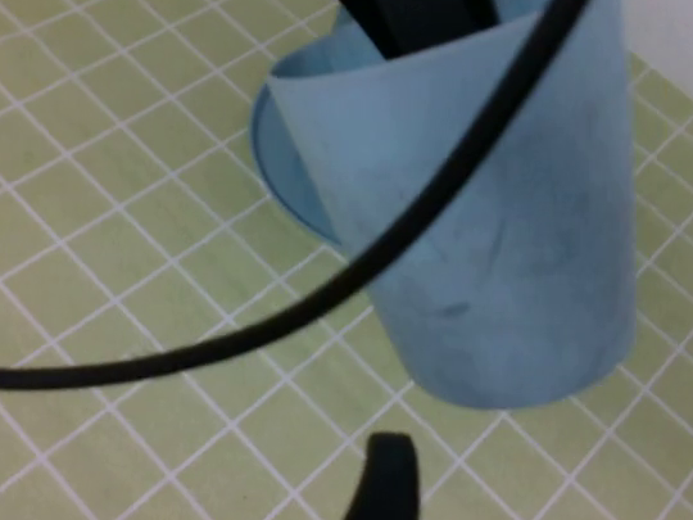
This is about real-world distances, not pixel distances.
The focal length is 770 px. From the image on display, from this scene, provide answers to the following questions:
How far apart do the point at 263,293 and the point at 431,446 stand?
11.8cm

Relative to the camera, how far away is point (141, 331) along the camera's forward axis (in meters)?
0.390

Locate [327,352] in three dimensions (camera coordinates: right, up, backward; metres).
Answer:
(-0.010, -0.049, -0.406)

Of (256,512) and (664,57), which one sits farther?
(664,57)

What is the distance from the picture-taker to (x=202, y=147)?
45.3 centimetres

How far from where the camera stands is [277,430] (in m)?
0.380

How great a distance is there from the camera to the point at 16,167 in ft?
1.381

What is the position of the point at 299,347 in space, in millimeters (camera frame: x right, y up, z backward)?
(-24, -46, -403)

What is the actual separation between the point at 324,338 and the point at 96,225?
13.6 centimetres

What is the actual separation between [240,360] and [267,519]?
3.13 inches

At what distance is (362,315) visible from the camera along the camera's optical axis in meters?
0.421

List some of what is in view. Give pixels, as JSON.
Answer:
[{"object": "cup", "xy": [496, 238]}]

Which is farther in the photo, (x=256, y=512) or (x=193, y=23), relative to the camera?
(x=193, y=23)

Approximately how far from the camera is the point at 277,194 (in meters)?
0.438

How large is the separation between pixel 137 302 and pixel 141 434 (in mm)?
70

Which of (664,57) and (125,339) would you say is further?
(664,57)

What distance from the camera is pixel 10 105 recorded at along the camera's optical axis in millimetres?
440

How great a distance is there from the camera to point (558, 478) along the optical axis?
0.407 meters
